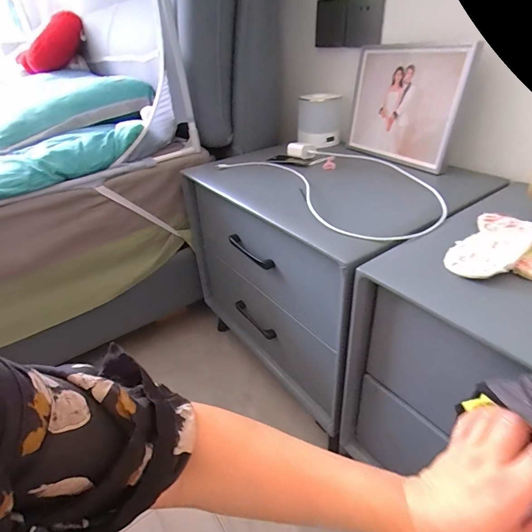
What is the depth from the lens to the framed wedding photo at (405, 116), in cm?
65.7
